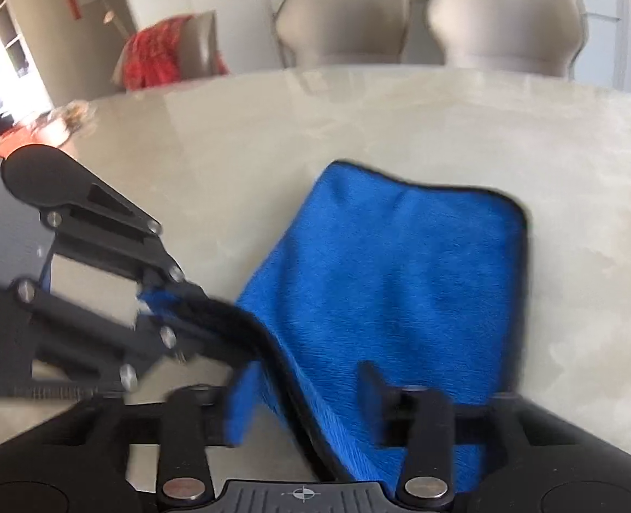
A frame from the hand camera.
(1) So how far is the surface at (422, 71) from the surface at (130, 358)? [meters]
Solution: 0.62
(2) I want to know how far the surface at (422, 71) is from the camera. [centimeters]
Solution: 60
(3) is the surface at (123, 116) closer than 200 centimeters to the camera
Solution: Yep.
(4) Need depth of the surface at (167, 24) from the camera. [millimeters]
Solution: 1170
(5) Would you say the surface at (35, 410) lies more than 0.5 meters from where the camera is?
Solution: Nope.
